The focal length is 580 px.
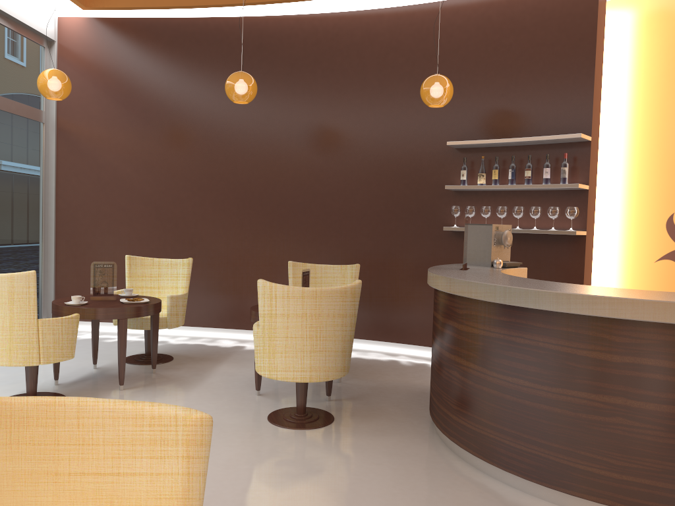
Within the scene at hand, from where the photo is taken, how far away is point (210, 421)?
113 centimetres

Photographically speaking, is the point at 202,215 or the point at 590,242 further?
the point at 202,215

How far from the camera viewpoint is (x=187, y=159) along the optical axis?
7023 millimetres

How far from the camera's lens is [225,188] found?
22.9ft

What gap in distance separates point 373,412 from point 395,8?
4384 millimetres

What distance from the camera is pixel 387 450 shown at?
3634mm

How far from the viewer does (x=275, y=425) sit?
4.02m

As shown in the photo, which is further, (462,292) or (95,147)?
(95,147)

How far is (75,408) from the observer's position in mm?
1294

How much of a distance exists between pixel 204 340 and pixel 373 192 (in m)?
2.59

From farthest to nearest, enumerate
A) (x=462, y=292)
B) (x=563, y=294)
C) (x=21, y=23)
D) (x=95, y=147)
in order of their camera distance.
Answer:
(x=95, y=147)
(x=21, y=23)
(x=462, y=292)
(x=563, y=294)

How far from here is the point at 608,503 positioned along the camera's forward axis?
2.81 metres

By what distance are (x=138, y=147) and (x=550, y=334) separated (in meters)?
5.65

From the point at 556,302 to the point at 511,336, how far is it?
0.35 metres

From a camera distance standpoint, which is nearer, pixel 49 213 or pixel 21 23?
pixel 21 23

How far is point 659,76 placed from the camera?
18.5ft

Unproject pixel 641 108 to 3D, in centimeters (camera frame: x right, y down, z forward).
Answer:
(300, -143, 577)

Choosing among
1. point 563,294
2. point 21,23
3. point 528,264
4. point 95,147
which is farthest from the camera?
point 95,147

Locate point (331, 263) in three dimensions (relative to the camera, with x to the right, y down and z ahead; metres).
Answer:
(-0.07, 0.12, 6.74)

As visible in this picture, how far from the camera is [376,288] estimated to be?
6.58m

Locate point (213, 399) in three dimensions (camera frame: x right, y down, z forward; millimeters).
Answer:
(-965, 1145, 4566)

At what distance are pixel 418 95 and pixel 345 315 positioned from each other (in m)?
3.32

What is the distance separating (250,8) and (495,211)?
3.66 m
